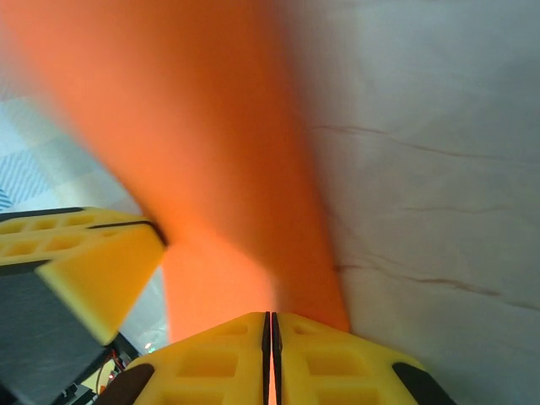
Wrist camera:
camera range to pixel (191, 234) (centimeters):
11.1
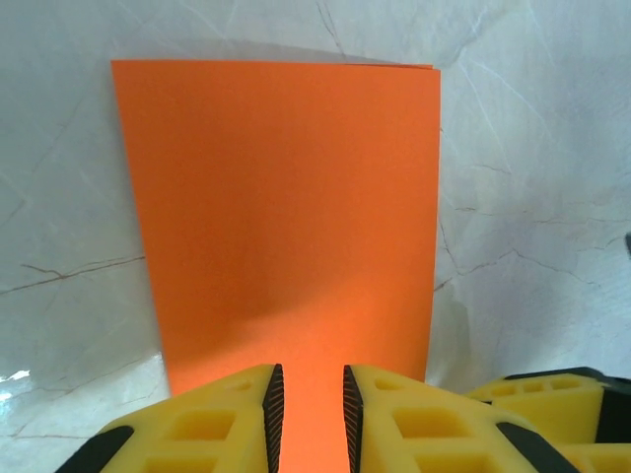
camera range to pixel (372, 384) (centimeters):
7.7
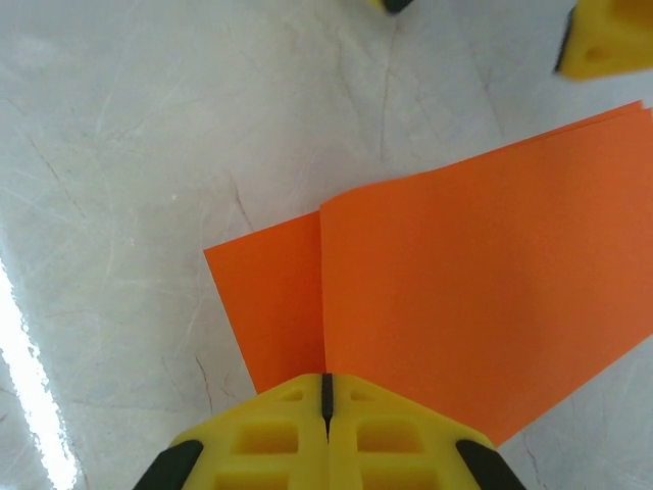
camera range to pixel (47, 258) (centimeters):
10.6
